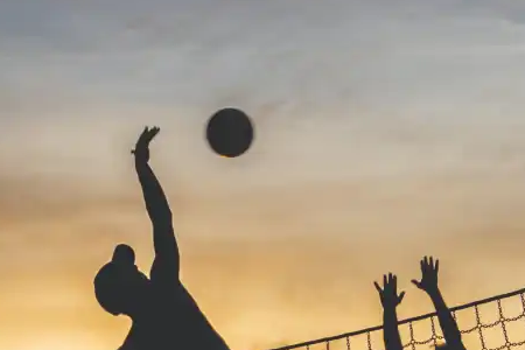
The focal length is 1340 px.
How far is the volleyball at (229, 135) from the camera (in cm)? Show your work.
Edge pixels: (229, 107), (229, 158)
Real size ≈ 30.3 cm
Size in the image = 158 - 107 = 51 px
Depth = focal length * real size / size in the image = 1340 * 30.3 / 51 = 796.1 cm
